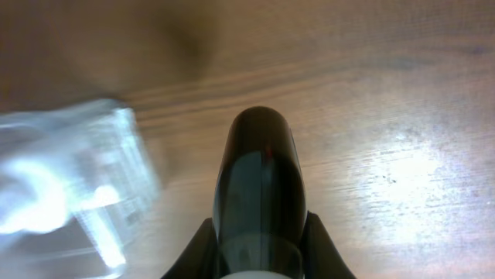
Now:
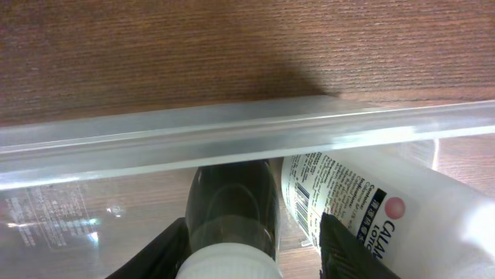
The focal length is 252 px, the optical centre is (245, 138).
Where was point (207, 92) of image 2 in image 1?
[46, 105]
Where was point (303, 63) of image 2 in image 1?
[92, 80]
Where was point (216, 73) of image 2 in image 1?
[47, 93]
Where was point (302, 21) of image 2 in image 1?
[80, 55]
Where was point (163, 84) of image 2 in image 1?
[23, 103]
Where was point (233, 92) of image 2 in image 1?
[59, 103]
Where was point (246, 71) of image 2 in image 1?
[62, 90]
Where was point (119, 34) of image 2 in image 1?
out of view
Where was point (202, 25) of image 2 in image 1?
[29, 67]
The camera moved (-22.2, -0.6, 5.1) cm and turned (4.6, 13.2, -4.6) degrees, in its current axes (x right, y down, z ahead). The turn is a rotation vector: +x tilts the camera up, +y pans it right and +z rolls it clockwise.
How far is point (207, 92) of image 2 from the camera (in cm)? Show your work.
Match in image 1: (46, 105)
Lens distortion: small
With the camera's turn undone = (46, 105) rotated by (-4.6, -13.2, 4.6) degrees = (-64, 97)
Shift in x = -64 − 207 = -271 px
Pixels from centre = -64 − 245 = -309 px
Depth = (focal length × move right − pixels from centre × move ahead) / shift = (252 × (-22.2) − (-309) × 5.1) / (-271) = (-5594.4 − (-1575.9)) / (-271) = -4018.5 / (-271) = 14.8 cm
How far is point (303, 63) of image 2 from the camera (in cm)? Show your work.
Match in image 1: (92, 80)
Lens distortion: small
With the camera's turn undone = (92, 80) rotated by (-4.6, -13.2, 4.6) degrees = (8, 75)
Shift in x = 8 − 303 = -295 px
Pixels from centre = 8 − 245 = -237 px
Depth = (focal length × move right − pixels from centre × move ahead) / shift = (252 × (-22.2) − (-237) × 5.1) / (-295) = (-5594.4 − (-1208.7)) / (-295) = -4385.7 / (-295) = 14.9 cm
